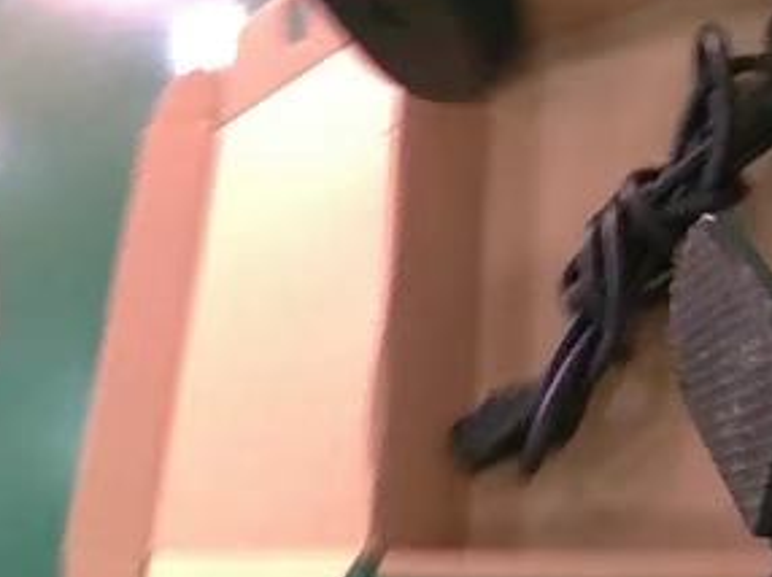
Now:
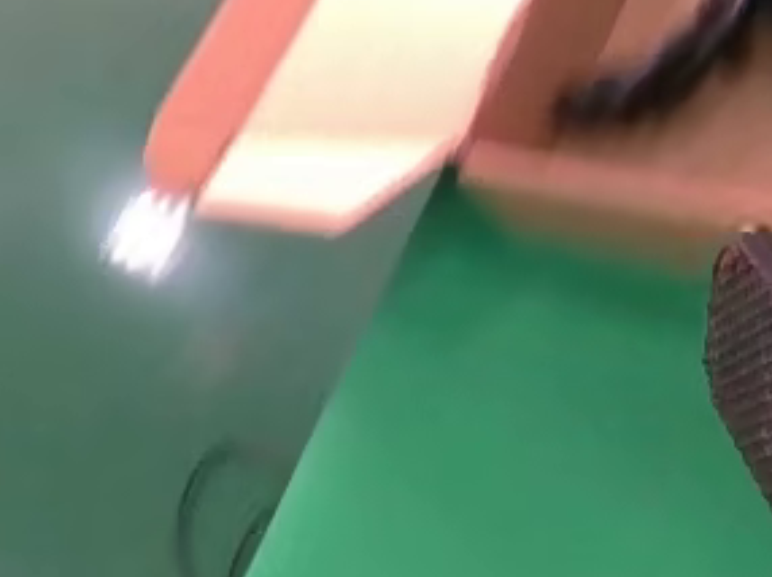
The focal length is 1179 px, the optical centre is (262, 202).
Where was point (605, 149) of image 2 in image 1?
[523, 492]
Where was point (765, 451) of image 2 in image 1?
on the gripper
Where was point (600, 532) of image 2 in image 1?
out of view
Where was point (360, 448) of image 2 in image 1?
out of view
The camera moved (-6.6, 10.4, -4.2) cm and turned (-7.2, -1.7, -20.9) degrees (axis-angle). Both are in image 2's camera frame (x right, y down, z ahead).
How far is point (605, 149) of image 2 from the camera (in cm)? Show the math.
Match in image 1: (523, 492)
Lens distortion: small
With the camera's turn undone = (523, 492) rotated by (7.2, 1.7, 20.9) degrees = (460, 421)
Disparity in y = 421 - 149 = 272 px
Pixels from centre = 421 - 202 = 219 px
Depth = (focal length × move down - pixels from centre × move ahead) / disparity = (1179 × 10.4 - 219 × (-4.2)) / 272 = (12261.6 - (-919.8)) / 272 = 13181.4 / 272 = 48.5 cm
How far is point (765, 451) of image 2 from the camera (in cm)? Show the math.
Match in image 1: it moves with the camera, so can't triangulate
Estimated depth ≈ 14.1 cm
